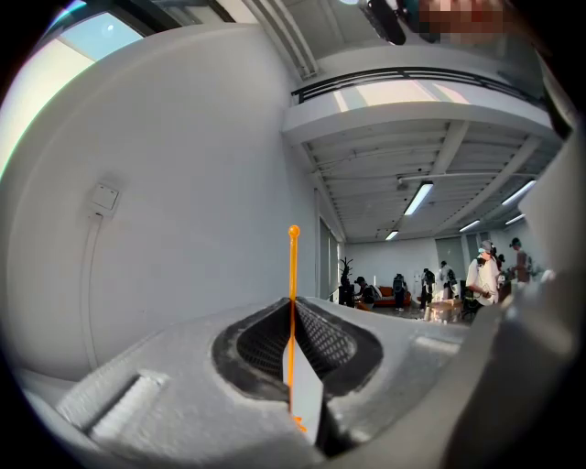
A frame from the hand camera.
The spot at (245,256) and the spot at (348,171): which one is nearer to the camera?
The spot at (245,256) is closer to the camera.
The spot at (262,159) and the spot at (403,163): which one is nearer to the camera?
The spot at (262,159) is closer to the camera.
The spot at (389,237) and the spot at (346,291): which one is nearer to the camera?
The spot at (346,291) is closer to the camera.
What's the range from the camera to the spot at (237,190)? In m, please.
0.69 metres, roughly.
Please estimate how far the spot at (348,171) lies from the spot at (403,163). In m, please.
0.85 metres or so.
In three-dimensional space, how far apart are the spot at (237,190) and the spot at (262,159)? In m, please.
Approximately 0.37 metres.
